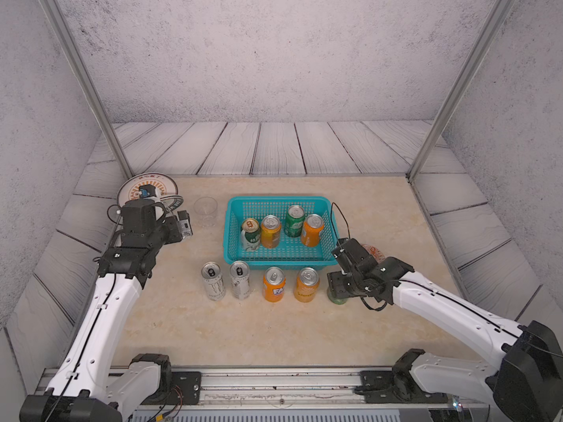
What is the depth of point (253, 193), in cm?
117.7
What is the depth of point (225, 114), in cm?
105.5
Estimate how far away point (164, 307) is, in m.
0.886
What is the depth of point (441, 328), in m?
0.505
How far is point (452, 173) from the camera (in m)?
1.034
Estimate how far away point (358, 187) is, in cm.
119.8
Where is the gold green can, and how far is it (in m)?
(250, 244), 0.962 m
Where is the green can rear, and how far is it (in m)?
(294, 219), 0.964 m
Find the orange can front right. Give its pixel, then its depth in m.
(307, 282), 0.822 m
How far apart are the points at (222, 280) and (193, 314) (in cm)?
15.3
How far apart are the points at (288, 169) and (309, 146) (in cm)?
14.0
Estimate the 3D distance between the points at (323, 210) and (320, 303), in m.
0.306
